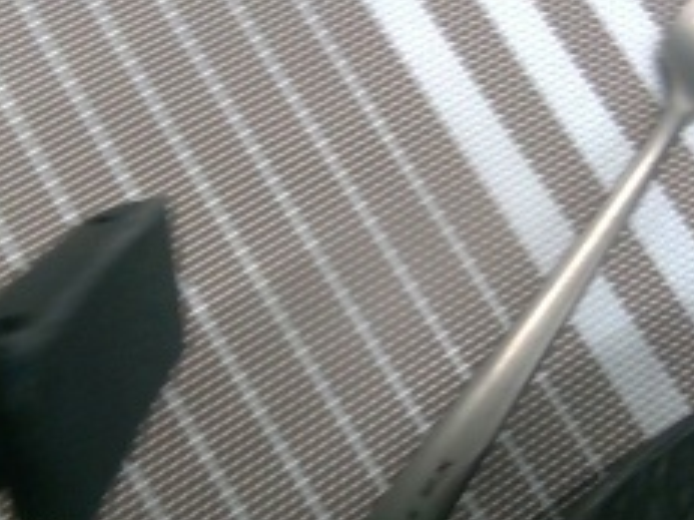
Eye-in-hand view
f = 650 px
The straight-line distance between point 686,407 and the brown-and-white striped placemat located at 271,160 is 9.9 cm.
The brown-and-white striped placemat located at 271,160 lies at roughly 13.9 cm from the camera.
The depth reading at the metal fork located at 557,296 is 13.0 cm.
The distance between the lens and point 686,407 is 12.6 cm.
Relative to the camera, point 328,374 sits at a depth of 12.8 cm.
